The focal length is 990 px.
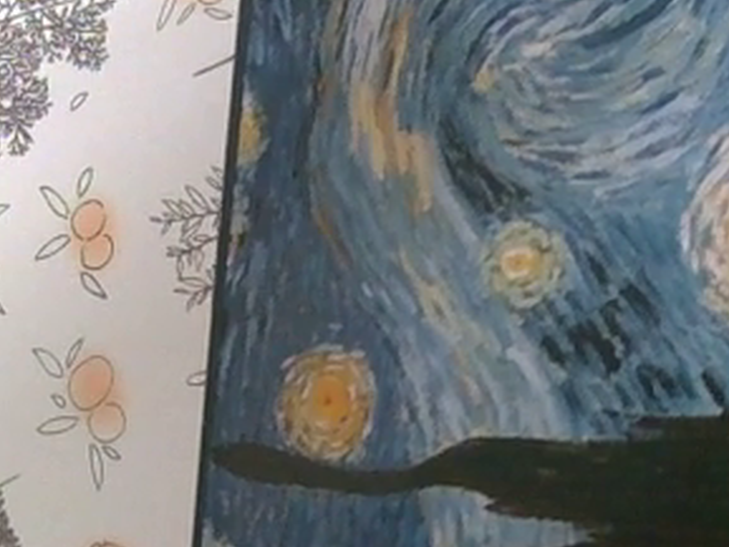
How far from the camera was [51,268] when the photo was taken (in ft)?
0.773

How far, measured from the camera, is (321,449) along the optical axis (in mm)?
111

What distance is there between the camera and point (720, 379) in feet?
0.308

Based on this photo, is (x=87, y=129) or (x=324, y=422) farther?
(x=87, y=129)

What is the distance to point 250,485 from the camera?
0.375ft

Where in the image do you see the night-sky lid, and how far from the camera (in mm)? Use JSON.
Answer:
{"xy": [679, 172], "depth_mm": 99}

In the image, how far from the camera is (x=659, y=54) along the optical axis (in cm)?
10.2

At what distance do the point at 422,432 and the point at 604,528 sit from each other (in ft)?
0.073

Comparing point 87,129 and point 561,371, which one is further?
point 87,129

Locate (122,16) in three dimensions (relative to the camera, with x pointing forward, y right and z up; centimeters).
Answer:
(24.0, -5.4, 5.8)

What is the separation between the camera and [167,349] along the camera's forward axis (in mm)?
217

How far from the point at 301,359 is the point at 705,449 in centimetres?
4.6

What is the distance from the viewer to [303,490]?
0.111 metres

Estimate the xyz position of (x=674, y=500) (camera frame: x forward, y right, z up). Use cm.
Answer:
(9.3, 3.1, -2.2)

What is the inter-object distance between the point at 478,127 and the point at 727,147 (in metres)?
0.027

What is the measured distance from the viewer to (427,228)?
11.0 centimetres

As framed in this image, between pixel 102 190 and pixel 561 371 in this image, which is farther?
pixel 102 190

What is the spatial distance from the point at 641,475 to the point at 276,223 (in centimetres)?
5.2
